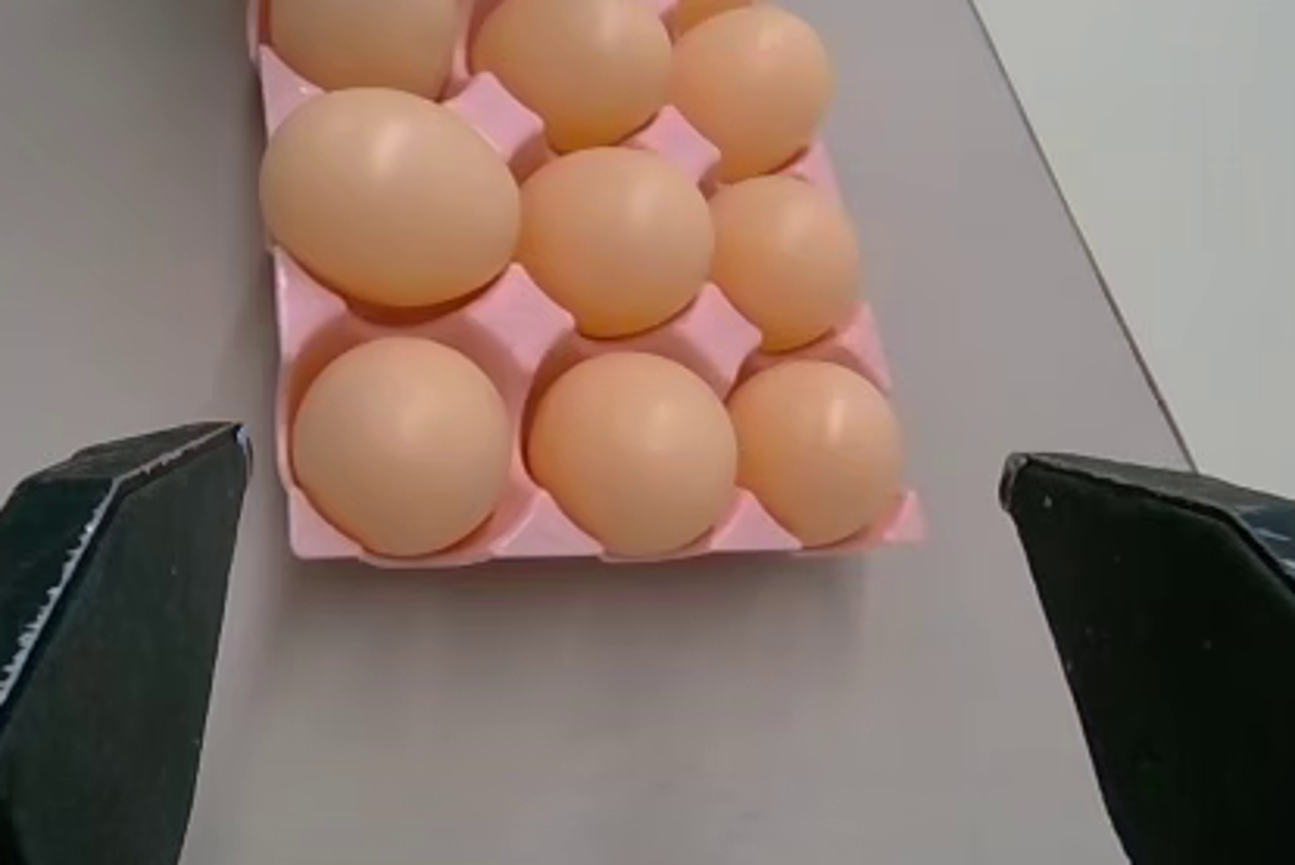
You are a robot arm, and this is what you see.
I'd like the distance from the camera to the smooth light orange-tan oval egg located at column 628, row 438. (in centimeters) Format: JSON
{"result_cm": 22.5}
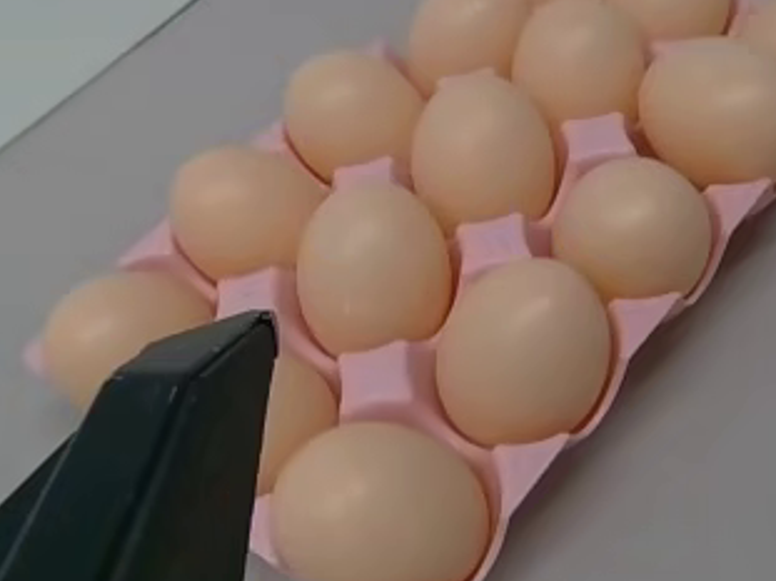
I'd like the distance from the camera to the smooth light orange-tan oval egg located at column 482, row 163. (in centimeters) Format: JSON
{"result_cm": 25.9}
